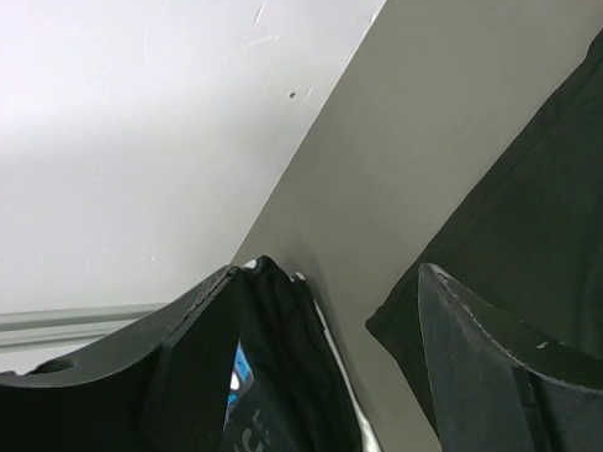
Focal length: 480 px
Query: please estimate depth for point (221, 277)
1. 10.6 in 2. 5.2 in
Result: 2
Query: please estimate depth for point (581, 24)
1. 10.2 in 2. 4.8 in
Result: 1
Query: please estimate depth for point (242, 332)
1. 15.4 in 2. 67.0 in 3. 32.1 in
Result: 1
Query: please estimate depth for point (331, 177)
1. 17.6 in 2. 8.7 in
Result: 1
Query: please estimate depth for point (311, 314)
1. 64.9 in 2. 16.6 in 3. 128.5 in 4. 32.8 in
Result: 2
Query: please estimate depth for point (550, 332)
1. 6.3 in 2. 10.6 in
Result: 2
